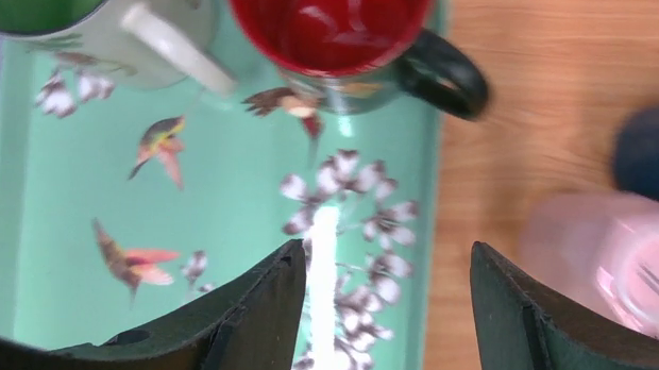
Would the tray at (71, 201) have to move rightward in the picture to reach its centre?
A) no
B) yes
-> B
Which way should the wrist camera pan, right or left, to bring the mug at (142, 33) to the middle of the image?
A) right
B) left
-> B
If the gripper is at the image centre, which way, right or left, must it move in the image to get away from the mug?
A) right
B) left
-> A
